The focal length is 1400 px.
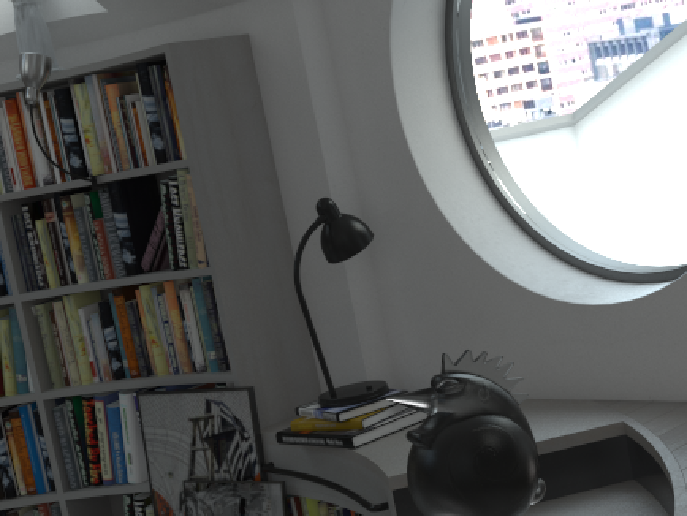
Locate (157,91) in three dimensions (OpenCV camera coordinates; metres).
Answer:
(-0.64, -0.58, 4.93)

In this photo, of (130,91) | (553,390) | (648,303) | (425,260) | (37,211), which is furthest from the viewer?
(37,211)

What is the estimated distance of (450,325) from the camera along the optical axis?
187 inches

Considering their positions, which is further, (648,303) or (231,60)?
(231,60)

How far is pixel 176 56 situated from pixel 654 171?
65.0ft

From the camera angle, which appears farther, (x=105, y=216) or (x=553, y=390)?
(x=105, y=216)

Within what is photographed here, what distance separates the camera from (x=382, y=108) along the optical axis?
4.78 metres

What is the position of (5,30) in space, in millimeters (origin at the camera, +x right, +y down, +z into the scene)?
(-1274, -863, 5487)

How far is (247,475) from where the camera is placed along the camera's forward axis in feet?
16.1

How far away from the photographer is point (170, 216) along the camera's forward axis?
16.5 feet

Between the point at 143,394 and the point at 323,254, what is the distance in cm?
102

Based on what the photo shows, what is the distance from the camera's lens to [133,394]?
528 cm

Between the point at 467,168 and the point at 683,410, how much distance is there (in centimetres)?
128

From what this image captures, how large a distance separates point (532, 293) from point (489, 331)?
25 centimetres

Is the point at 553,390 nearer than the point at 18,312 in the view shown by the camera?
Yes

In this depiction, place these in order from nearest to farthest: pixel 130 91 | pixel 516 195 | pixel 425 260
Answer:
pixel 425 260, pixel 130 91, pixel 516 195

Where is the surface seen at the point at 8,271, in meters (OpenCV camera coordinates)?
(-1.24, 0.05, 5.39)

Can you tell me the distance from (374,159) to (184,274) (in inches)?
30.9

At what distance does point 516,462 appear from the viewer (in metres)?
3.32

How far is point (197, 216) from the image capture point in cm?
490

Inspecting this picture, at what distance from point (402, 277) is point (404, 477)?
111 cm

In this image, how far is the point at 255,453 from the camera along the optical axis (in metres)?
4.87

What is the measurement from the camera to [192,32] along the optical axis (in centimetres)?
523
